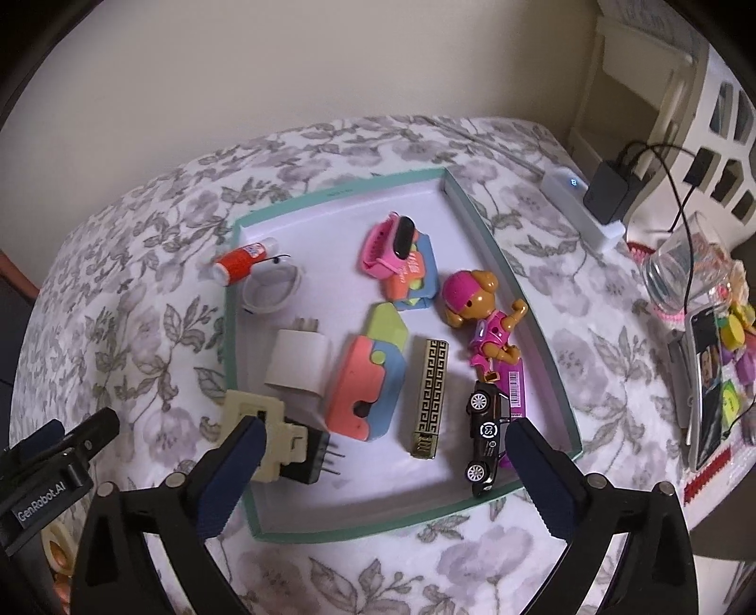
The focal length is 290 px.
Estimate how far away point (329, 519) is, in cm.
16.7
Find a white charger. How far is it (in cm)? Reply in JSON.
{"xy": [298, 364], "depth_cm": 18.7}
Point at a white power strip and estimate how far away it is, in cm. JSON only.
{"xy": [581, 208], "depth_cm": 23.8}
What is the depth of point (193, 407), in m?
0.21
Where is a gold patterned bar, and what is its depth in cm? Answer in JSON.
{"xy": [430, 392], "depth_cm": 17.9}
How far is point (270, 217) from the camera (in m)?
0.27
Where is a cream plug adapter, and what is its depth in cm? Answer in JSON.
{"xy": [273, 443], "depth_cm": 14.3}
